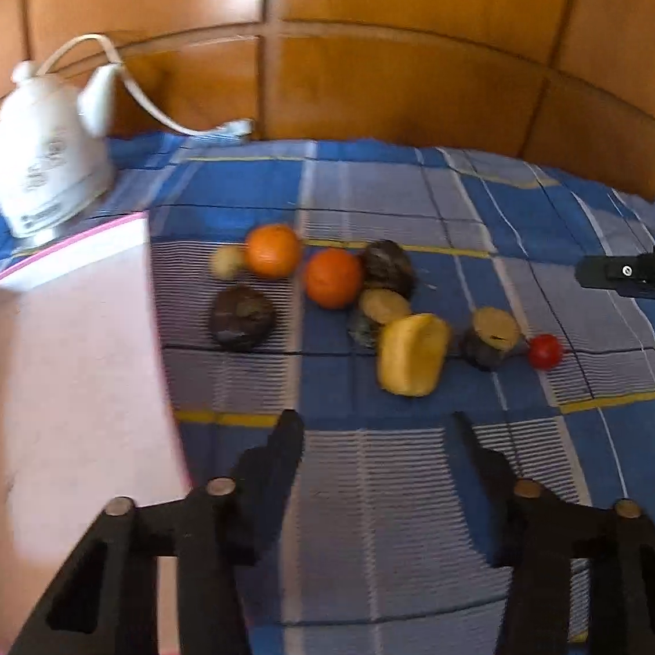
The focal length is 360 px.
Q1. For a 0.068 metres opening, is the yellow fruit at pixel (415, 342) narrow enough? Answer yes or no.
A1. yes

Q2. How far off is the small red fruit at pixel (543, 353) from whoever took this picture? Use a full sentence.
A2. The image puts the small red fruit at pixel (543, 353) at a depth of 0.226 metres.

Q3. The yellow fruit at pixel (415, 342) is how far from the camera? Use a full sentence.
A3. In this image, the depth of the yellow fruit at pixel (415, 342) is roughly 0.199 metres.

